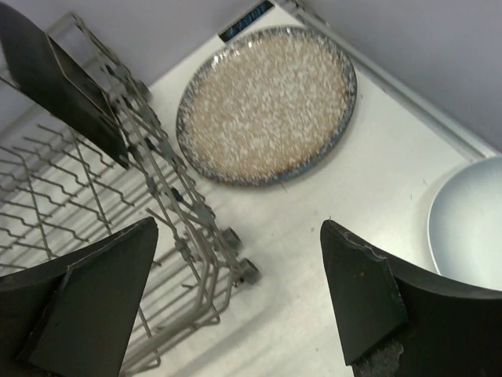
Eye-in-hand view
* **the big white oval plate near (x=471, y=220) left or right of hand:** right
* **sideways alignment to the speckled plate near (x=267, y=102):** right: 2.8 cm
* **gripper advance to level with the big white oval plate near (x=471, y=220):** 10.1 cm
* **the speckled plate near (x=267, y=102) z distance from camera:** 46.1 cm
